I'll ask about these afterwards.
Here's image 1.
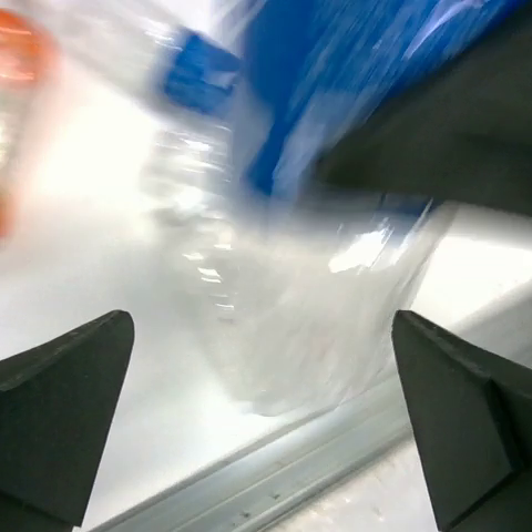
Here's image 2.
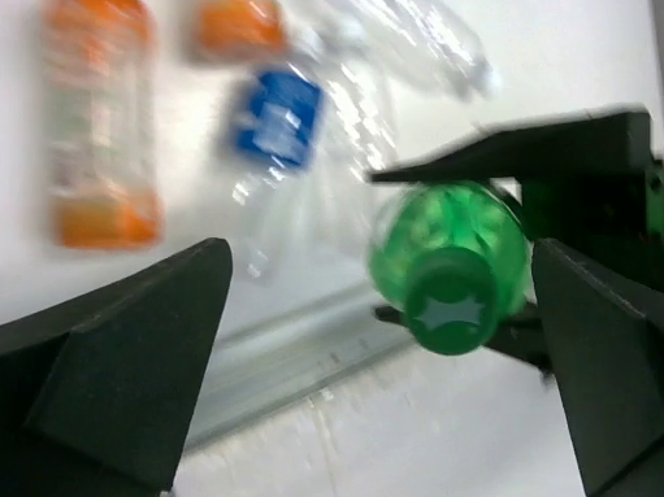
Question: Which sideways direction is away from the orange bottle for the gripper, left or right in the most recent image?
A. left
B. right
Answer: B

